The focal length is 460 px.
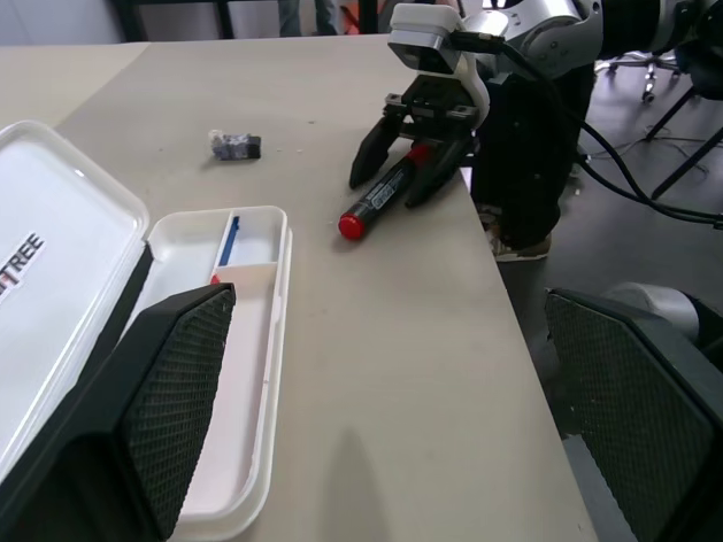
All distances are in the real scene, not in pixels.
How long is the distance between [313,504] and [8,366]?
129 mm

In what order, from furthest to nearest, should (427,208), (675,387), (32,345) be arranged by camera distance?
(427,208)
(32,345)
(675,387)

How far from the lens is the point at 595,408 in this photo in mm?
82

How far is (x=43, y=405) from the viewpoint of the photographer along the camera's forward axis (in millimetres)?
171

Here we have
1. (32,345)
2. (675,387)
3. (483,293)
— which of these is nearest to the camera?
(675,387)

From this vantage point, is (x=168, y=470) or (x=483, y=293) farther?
(x=483, y=293)

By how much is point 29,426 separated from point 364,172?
0.839 feet

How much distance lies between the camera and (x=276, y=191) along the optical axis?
1.127ft

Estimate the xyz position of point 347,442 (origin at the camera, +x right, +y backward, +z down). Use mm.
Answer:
(-6, -186, 71)

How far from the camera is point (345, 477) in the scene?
0.17 m

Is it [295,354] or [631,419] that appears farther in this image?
[295,354]

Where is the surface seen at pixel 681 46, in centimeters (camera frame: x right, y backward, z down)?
(26.3, -36.8, -18.6)

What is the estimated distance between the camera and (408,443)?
18.6 cm

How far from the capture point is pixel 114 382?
6.0 cm

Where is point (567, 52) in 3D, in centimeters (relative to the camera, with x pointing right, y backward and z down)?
(15.5, -33.7, -16.5)

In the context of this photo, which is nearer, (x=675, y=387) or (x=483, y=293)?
(x=675, y=387)

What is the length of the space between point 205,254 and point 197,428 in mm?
214

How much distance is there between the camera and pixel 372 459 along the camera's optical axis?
0.595 ft

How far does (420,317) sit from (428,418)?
2.42 inches

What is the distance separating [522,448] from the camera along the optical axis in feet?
0.60

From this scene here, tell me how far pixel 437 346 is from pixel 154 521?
0.580ft

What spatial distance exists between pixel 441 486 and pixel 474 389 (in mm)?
49

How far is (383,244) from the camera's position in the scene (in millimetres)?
292
